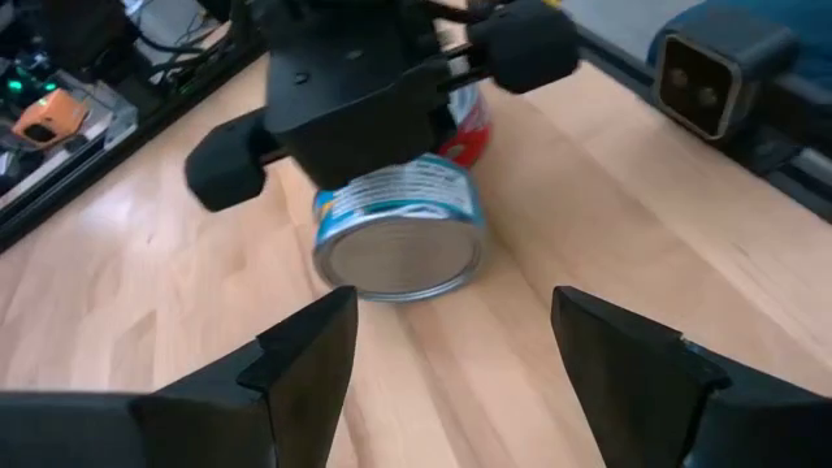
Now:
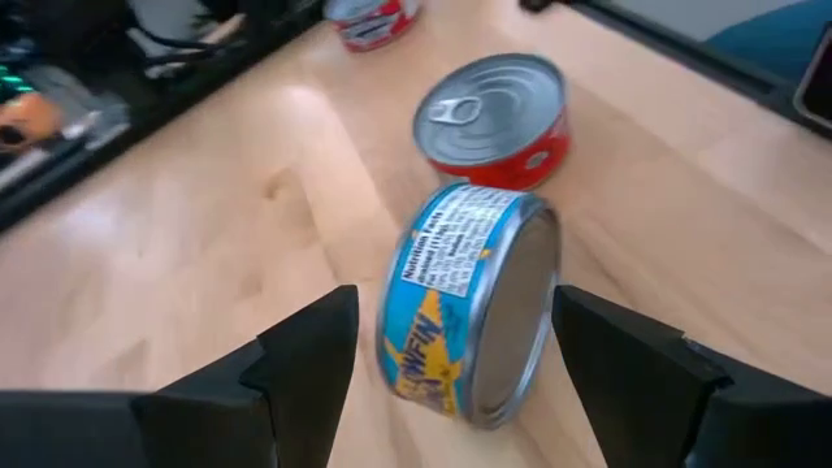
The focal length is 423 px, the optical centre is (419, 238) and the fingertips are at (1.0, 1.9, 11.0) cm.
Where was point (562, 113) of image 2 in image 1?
[474, 110]
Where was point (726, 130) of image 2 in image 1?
[611, 121]
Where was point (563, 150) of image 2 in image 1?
[481, 143]
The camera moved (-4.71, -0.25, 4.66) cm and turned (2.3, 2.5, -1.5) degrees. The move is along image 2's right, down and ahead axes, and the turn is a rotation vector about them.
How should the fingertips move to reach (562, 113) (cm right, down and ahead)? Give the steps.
Match in image 1: (474, 110)
Lens distortion: small
With the camera's turn undone = (474, 110) rotated by (-2.3, -2.5, 1.5) degrees = (458, 130)
Disparity in x = 458 - 562 = -104 px
Pixels from centre = 458 - 419 = 39 px
Depth = (focal length · move right - pixels from centre · move ahead) / disparity = (423 · (-4.71) - 39 · 4.66) / (-104) = (-1992.33 - 181.74) / (-104) = -2174.07 / (-104) = 20.9 cm
Right of the camera = (x - centre x) · depth / focal length = (562 - 419) · 20.9 / 423 = 7.1 cm
Down from the camera = (y - centre y) · depth / focal length = (113 - 238) · 20.9 / 423 = -6.2 cm
From the fingertips = (right, down, depth) - fingertips = (7.1, -6.2, 20.9) - (1.0, 1.9, 11.0) = (6.1, -8.1, 9.9) cm
Between the fingers? no
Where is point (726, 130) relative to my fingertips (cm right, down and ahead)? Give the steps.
Match in image 1: (611, 121)
Lens distortion: small
With the camera's turn undone = (611, 121) rotated by (-2.3, -2.5, 1.5) degrees = (590, 146)
Disparity in x = 590 - 726 = -136 px
Pixels from centre = 590 - 419 = 171 px
Depth = (focal length · move right - pixels from centre · move ahead) / disparity = (423 · (-4.71) - 171 · 4.66) / (-136) = (-1992.33 - 796.86) / (-136) = -2789.19 / (-136) = 20.5 cm
Right of the camera ≈ 15.1 cm
Down from the camera ≈ -5.3 cm
From the fingertips = (right, down, depth) - fingertips = (15.1, -5.3, 20.5) - (1.0, 1.9, 11.0) = (14.1, -7.2, 9.5) cm
Between the fingers? no
